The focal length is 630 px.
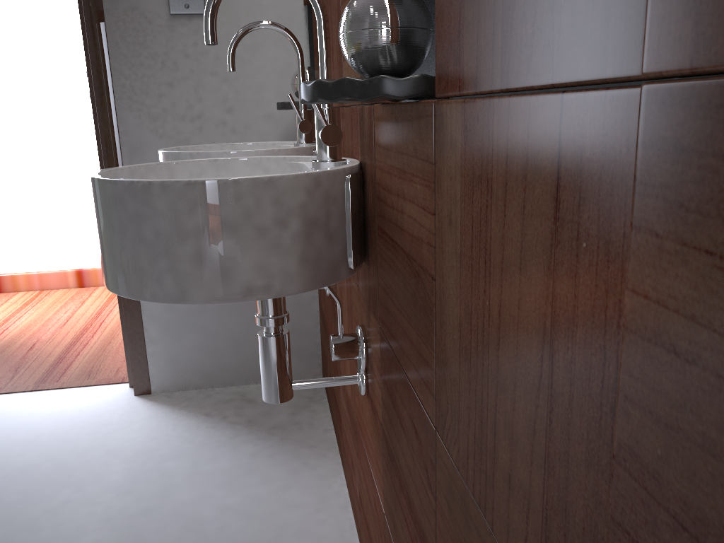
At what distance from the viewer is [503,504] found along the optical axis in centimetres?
44

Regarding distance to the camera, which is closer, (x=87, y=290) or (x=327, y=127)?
(x=327, y=127)

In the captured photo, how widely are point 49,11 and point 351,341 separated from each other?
122 inches

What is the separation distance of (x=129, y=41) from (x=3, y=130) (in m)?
1.89

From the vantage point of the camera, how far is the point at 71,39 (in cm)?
332

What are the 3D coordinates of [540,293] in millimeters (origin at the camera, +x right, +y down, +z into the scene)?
(101, 13, 355)

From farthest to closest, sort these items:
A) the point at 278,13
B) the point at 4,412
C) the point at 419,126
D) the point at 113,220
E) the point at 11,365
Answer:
the point at 11,365, the point at 4,412, the point at 278,13, the point at 113,220, the point at 419,126

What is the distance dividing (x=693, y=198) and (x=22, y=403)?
94.3 inches

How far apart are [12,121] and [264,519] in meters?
2.85

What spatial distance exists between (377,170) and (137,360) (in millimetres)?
1604

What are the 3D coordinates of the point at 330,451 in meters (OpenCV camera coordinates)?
(-0.09, 0.52, 1.80)

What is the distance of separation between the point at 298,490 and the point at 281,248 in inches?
38.7

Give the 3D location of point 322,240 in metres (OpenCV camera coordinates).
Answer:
(-0.06, -0.04, 0.88)

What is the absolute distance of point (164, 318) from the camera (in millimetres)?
2154

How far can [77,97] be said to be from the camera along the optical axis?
3393 millimetres

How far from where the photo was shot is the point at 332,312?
167cm

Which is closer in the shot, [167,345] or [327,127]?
[327,127]

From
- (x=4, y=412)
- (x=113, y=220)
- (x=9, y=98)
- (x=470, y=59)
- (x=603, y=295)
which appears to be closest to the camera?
(x=603, y=295)

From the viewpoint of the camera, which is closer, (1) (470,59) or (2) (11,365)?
(1) (470,59)

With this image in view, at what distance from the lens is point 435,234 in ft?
1.88

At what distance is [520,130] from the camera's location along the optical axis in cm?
37

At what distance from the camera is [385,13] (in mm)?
634

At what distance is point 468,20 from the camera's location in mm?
444
